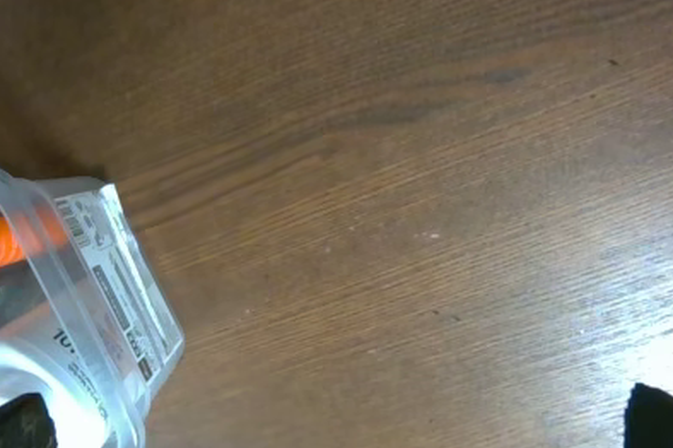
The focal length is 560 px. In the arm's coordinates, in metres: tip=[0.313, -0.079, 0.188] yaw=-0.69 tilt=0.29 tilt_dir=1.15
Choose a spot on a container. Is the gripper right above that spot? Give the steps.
Container: at (86, 274)
Going straight down, the gripper lands at: (348, 231)
Gap right in the picture ≈ -0.104 m
Gap up in the picture ≈ -0.006 m
Picture right, in the arm's axes = (cos(yaw), sin(yaw)) = (cos(-0.69), sin(-0.69)) = (0.771, -0.637)
Picture up, in the arm's axes = (-sin(yaw), cos(yaw)) = (0.637, 0.771)
Move = gap right × picture right + gap up × picture up = -0.104 × (0.771, -0.637) + (-0.006) × (0.637, 0.771) = (-0.084, 0.062) m
Target = tip + move = (0.313, -0.079) + (-0.084, 0.062) = (0.229, -0.017) m
Distance to move = √((-0.084)² + 0.062²) = 0.104 m
Lined up (within 0.02 m)? 0.104 ≥ 0.02, so no
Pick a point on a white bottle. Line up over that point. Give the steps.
White bottle: at (24, 361)
Going straight down, the gripper lands at: (348, 231)
Gap right in the picture ≈ -0.119 m
Gap up in the picture ≈ -0.036 m
Picture right, in the arm's axes = (cos(yaw), sin(yaw)) = (cos(-0.69), sin(-0.69)) = (0.771, -0.637)
Picture up, in the arm's axes = (-sin(yaw), cos(yaw)) = (0.637, 0.771)
Move = gap right × picture right + gap up × picture up = -0.119 × (0.771, -0.637) + (-0.036) × (0.637, 0.771) = (-0.115, 0.048) m
Target = tip + move = (0.313, -0.079) + (-0.115, 0.048) = (0.198, -0.031) m
Distance to move = √((-0.115)² + 0.048²) = 0.125 m
Lined up before moving (within 0.02 m)? 0.125 ≥ 0.02, so no
